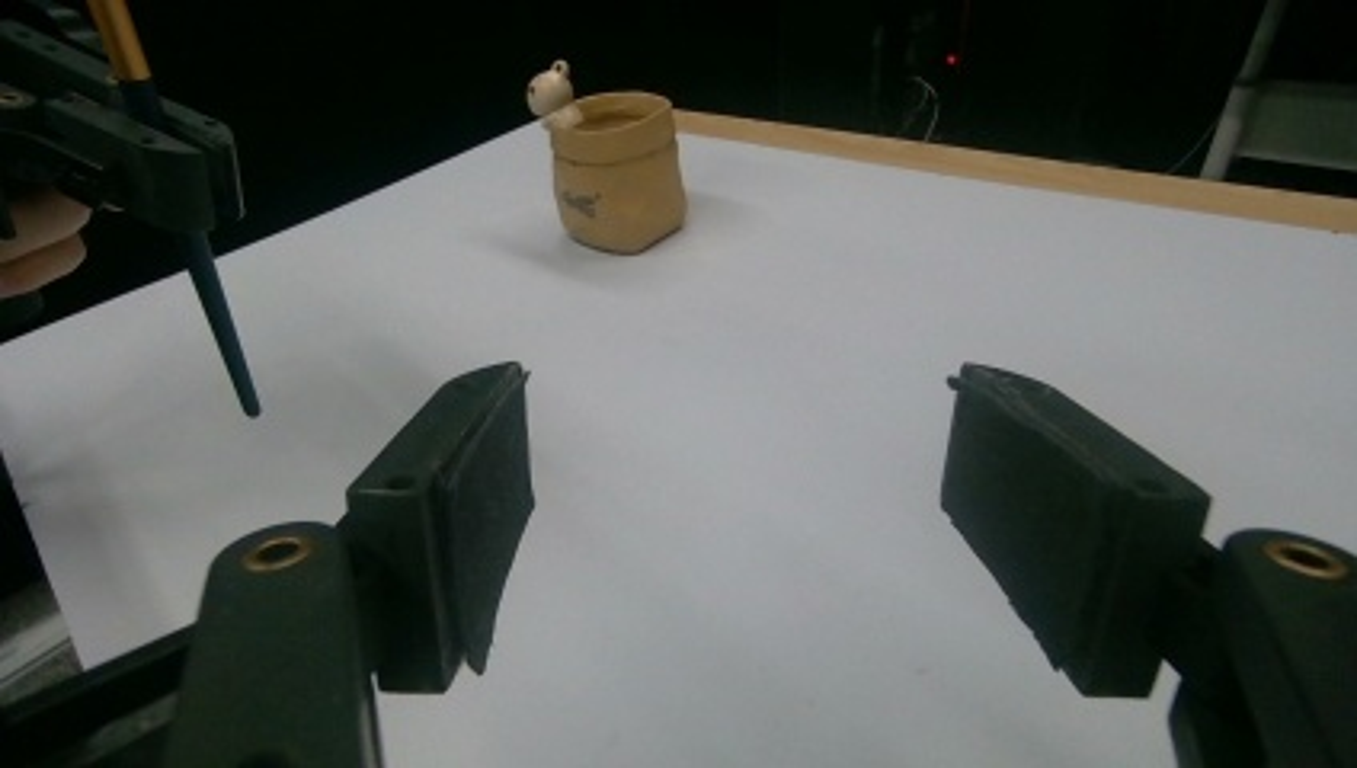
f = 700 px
> Determine the physical width of the tan cup located at (619, 184). Answer in cm. Roughly is fine.
8 cm
> depth of the tan cup located at (619, 184)
Answer in cm. Roughly is fine.
40 cm
